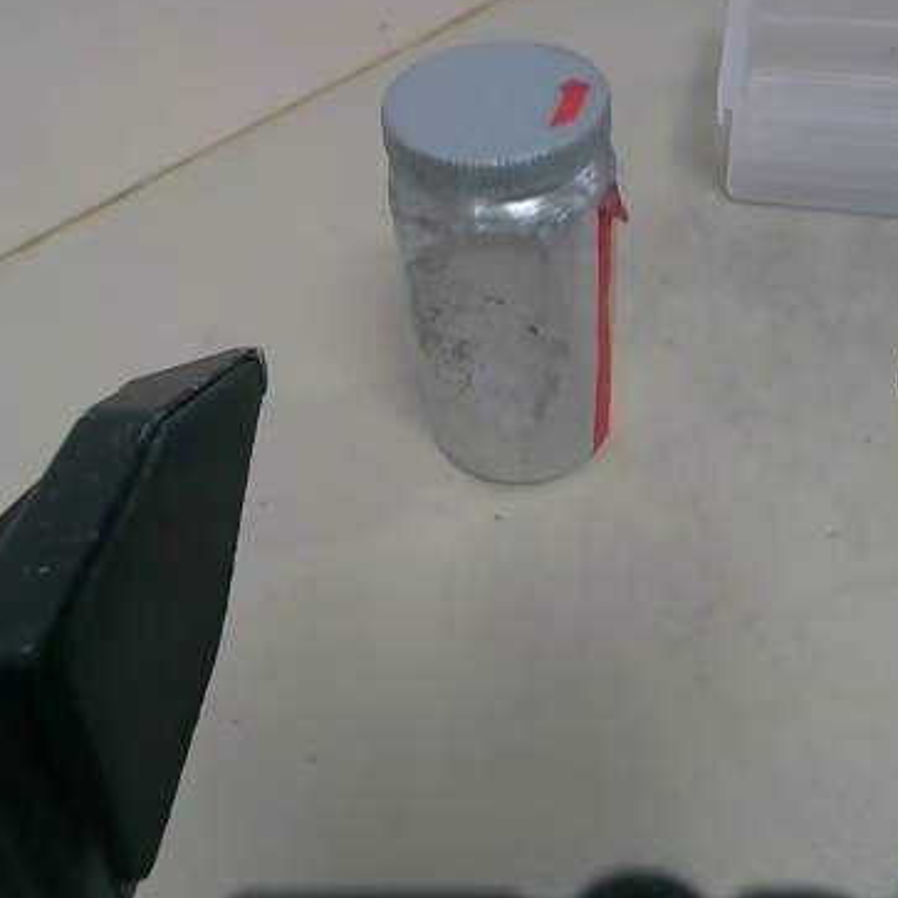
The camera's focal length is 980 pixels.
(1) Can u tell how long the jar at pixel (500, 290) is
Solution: 112 millimeters
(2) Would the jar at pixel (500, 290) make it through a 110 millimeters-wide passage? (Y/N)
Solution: Y
